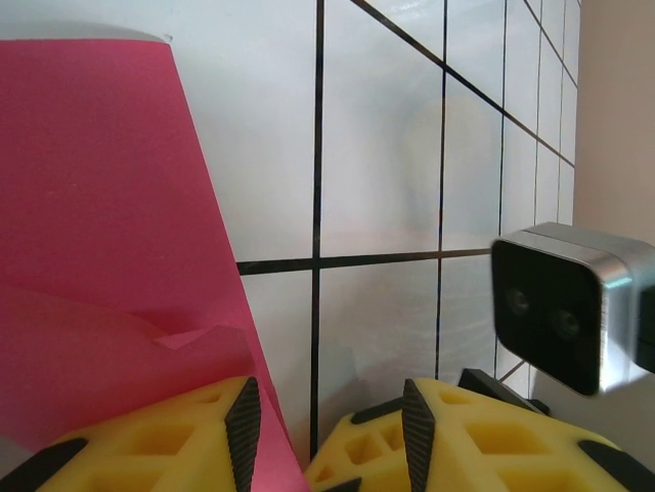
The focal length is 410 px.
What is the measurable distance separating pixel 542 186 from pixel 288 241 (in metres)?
0.346

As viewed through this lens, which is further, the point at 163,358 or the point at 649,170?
the point at 649,170

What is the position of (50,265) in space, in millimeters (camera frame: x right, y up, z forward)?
(-55, -4, 80)

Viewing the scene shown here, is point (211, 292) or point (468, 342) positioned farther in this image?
point (468, 342)

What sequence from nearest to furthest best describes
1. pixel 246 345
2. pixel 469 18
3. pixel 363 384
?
pixel 246 345 → pixel 363 384 → pixel 469 18

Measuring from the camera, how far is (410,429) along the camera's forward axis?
0.085 meters

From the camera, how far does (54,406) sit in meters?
0.080

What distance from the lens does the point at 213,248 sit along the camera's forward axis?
0.108 meters

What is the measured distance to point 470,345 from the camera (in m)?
0.257

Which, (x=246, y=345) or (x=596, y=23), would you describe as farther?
(x=596, y=23)

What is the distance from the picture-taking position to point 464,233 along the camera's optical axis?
0.241 m

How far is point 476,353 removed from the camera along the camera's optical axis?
0.871ft

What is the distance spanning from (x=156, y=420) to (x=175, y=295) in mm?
36

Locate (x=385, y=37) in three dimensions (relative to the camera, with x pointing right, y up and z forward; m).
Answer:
(0.025, 0.089, 0.169)

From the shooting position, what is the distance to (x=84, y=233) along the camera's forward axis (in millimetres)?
84

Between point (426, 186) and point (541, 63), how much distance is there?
0.878ft

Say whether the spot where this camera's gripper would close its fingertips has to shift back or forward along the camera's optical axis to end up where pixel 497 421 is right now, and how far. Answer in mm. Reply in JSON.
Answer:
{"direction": "back", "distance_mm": 23}

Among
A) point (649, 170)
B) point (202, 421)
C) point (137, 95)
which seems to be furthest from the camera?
point (649, 170)

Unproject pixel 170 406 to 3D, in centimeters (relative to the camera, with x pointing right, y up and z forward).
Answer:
(-2.9, -3.0, 7.6)

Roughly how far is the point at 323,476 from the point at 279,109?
0.113 m

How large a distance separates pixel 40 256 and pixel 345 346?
0.107 metres

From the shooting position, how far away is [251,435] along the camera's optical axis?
3.44 inches

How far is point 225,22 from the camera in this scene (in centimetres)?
10.9

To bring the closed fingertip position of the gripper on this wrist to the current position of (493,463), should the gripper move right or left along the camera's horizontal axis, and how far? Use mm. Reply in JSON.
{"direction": "right", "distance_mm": 23}

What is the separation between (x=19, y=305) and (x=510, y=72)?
329 mm

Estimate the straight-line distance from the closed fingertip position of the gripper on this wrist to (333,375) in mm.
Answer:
59

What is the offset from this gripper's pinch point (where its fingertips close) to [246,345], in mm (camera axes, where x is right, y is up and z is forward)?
(-24, 6, 22)
